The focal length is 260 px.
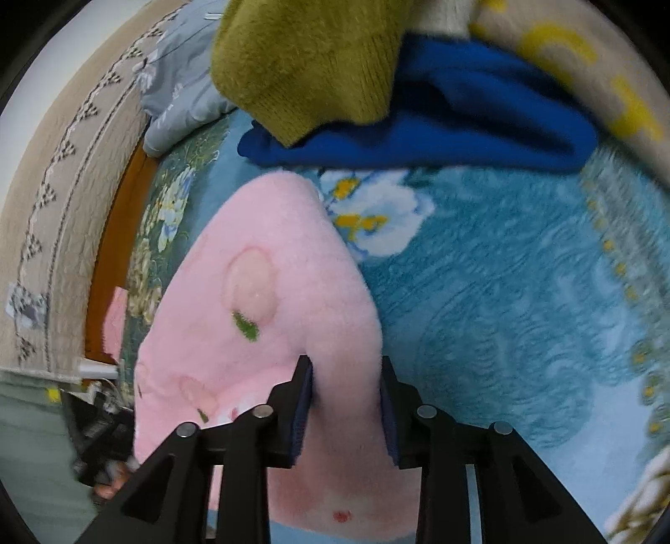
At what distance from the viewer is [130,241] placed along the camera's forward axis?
2.092ft

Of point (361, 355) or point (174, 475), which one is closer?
point (174, 475)

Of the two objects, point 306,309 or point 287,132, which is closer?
point 306,309

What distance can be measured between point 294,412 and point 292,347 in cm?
4.5

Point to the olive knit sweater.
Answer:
[310,63]

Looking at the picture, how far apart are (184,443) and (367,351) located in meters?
0.081

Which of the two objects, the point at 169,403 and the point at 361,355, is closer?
the point at 361,355

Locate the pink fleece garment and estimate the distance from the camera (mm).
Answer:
(268, 318), 123 mm

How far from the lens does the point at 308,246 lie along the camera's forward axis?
119mm

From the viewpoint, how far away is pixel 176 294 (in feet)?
0.518

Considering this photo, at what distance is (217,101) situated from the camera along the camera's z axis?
0.381 meters

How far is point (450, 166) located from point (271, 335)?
16.5 centimetres

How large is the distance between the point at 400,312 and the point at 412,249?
0.141 feet

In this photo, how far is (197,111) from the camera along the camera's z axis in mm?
412

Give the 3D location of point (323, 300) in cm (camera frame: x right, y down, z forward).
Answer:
(-0.7, 0.4, 11.1)

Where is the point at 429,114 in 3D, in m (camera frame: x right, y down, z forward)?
(0.070, -0.138, 0.155)

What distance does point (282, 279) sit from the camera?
0.118 meters

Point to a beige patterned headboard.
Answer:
(63, 176)

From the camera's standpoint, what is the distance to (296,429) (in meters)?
0.076

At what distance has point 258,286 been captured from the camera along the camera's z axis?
12.4cm

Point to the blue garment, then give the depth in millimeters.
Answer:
[461,113], 139 millimeters
